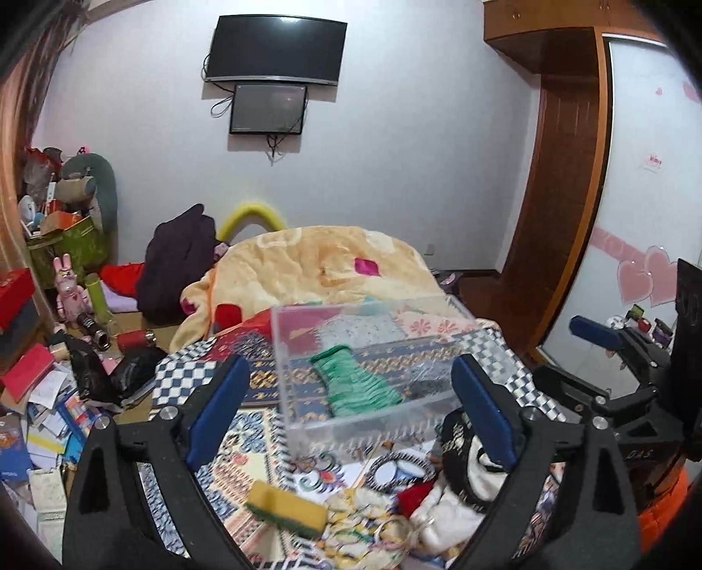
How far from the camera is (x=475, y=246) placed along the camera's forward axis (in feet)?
7.042

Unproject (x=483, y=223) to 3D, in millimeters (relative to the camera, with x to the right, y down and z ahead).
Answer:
(1112, -504, 2048)

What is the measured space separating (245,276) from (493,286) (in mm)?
2170

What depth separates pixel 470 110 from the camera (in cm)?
151.3

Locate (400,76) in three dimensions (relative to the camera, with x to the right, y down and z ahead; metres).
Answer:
(0.302, -1.280, 1.287)

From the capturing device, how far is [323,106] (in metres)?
1.281

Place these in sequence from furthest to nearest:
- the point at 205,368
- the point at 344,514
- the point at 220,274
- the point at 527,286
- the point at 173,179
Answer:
the point at 527,286 → the point at 173,179 → the point at 220,274 → the point at 205,368 → the point at 344,514

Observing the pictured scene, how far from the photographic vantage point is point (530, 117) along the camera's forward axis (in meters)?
1.644

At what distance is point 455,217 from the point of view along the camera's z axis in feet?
6.326

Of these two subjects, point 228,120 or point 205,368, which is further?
point 228,120

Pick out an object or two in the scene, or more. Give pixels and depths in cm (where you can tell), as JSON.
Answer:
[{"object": "yellow-green sponge", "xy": [288, 509], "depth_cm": 14.7}, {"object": "peach blanket", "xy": [316, 268], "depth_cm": 81.0}, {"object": "wooden door", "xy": [553, 184], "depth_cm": 160.5}, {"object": "clear plastic box", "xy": [307, 432]}, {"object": "green knitted sock", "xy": [356, 382], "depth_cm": 28.4}]

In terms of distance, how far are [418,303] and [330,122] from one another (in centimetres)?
137.4

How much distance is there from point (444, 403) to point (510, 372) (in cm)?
9.3

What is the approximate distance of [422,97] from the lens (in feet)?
4.564

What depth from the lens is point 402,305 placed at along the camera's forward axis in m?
0.359

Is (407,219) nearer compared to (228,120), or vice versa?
(228,120)

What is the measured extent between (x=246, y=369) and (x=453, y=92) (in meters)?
2.021

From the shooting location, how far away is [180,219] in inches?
32.36
